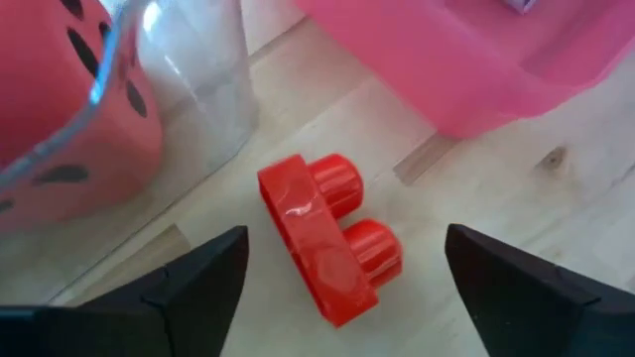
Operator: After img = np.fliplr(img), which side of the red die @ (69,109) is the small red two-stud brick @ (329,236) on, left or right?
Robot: Left.
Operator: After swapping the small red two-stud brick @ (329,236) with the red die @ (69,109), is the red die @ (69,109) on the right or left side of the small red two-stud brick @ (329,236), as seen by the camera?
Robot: Right.
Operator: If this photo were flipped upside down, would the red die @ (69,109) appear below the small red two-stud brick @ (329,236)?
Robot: Yes.
